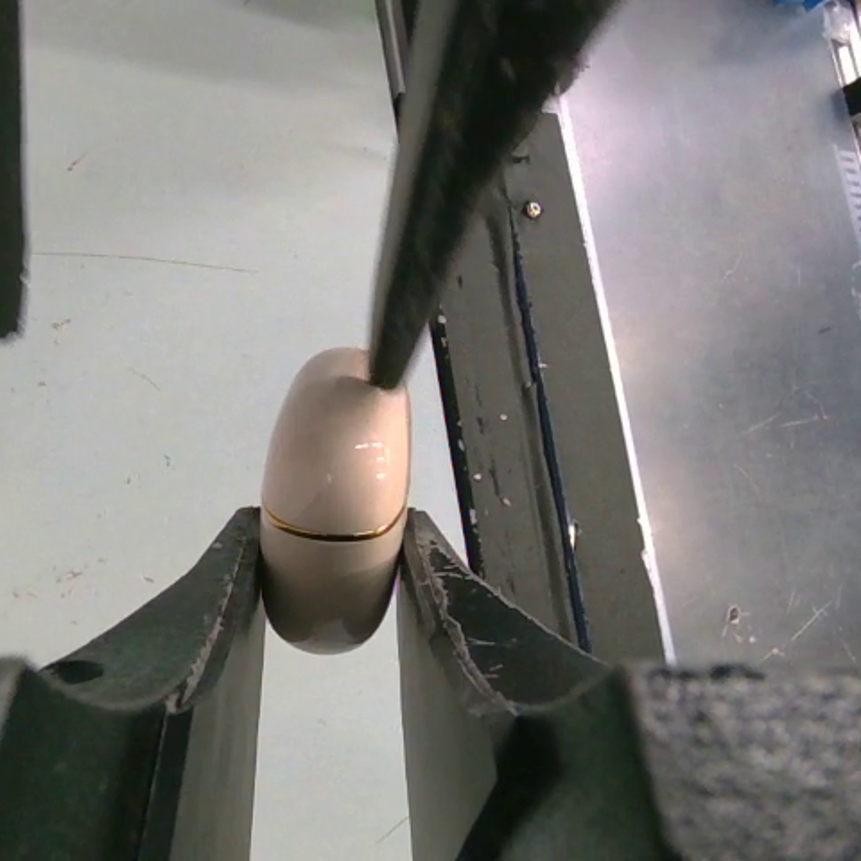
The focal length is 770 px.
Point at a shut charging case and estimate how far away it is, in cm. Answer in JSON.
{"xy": [336, 458], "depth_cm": 11.3}
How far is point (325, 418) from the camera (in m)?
0.12
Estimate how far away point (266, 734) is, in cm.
31.5
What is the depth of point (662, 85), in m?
0.55
